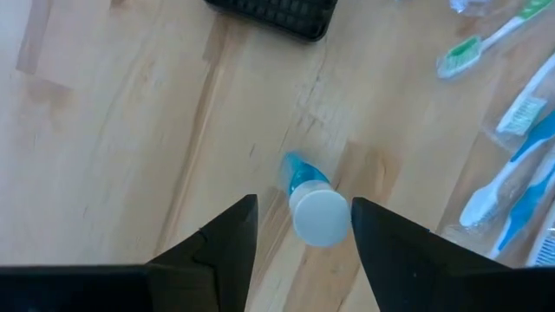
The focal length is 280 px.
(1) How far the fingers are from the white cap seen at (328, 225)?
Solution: The fingertips are 11 millimeters from the white cap seen at (328, 225).
